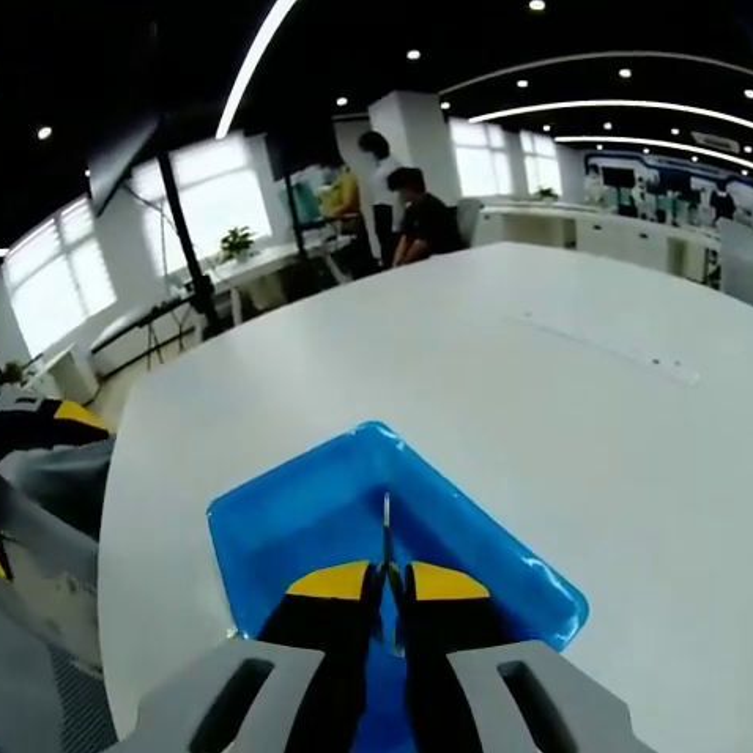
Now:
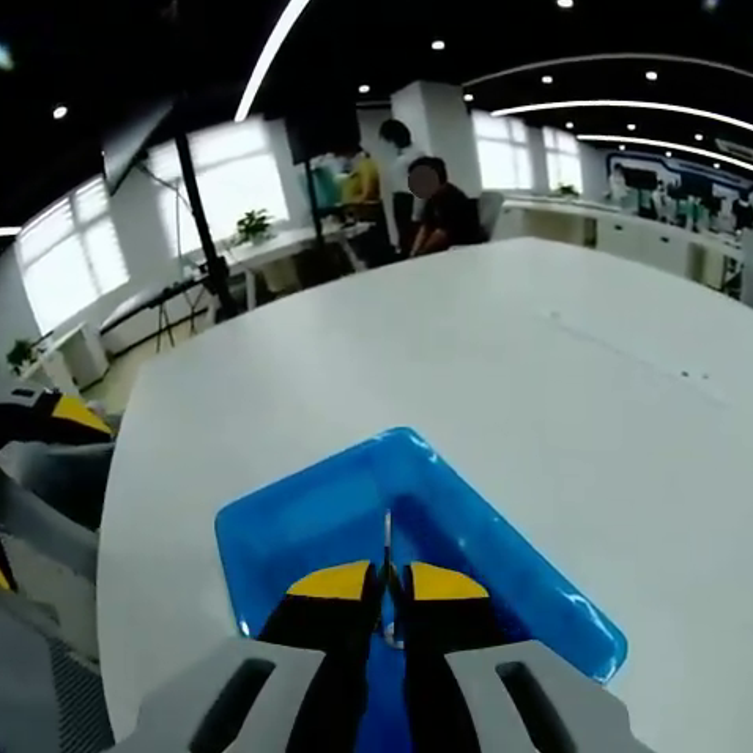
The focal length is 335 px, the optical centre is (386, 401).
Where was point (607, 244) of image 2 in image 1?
[586, 244]
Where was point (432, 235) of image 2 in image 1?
[413, 245]
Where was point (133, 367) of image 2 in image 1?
[124, 384]
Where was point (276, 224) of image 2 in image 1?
[259, 241]
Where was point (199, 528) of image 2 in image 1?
[193, 524]
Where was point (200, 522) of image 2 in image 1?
[195, 517]
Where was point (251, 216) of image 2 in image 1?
[234, 233]
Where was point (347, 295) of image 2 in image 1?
[330, 305]
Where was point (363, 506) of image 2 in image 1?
[342, 497]
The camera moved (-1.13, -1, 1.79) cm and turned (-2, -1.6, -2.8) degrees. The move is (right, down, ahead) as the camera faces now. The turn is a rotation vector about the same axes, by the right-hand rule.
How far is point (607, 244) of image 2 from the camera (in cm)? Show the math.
Same point in image 1: (586, 244)
Lens distortion: too large to triangulate
Estimated depth: about 181.1 cm
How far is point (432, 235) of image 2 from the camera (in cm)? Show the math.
Same point in image 1: (413, 245)
Lens distortion: too large to triangulate
Estimated depth: about 178.2 cm
